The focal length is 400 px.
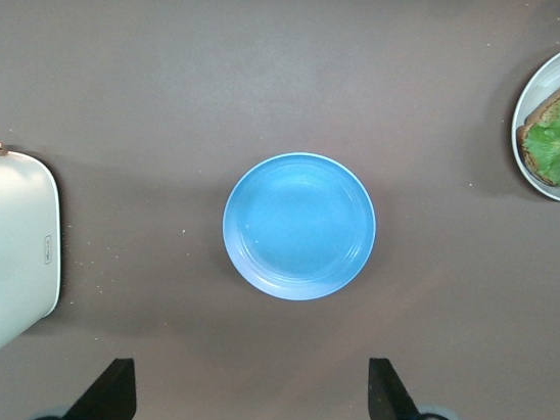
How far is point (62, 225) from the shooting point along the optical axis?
538 millimetres

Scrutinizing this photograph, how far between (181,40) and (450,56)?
13.21 inches

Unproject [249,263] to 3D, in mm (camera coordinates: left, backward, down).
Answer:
(41, -536, 72)

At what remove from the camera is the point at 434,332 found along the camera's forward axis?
57.0cm

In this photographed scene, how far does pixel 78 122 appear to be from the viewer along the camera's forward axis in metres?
0.511

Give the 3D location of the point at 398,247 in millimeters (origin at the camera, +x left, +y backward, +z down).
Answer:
(-163, -545, 52)

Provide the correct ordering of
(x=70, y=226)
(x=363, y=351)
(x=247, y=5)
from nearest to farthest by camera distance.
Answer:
(x=247, y=5), (x=70, y=226), (x=363, y=351)

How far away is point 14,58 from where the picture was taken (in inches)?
19.49

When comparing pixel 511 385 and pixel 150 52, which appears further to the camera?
pixel 511 385

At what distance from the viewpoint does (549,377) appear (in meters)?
0.585

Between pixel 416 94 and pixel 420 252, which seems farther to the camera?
pixel 420 252

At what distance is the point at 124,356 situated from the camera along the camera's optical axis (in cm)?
57.8

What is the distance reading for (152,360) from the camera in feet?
1.902

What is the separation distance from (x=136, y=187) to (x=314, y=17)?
12.36 inches

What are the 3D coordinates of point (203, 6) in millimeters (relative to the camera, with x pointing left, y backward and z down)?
(93, -484, -248)

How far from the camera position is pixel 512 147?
1.699 feet

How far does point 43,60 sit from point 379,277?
0.524 m

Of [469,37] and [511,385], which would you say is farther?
[511,385]

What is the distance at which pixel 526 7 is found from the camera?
0.485m

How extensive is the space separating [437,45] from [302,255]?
1.041 feet

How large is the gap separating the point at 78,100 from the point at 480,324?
0.632m

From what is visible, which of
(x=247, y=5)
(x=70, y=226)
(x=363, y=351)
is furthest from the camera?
(x=363, y=351)

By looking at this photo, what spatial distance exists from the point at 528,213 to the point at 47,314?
2.217 ft
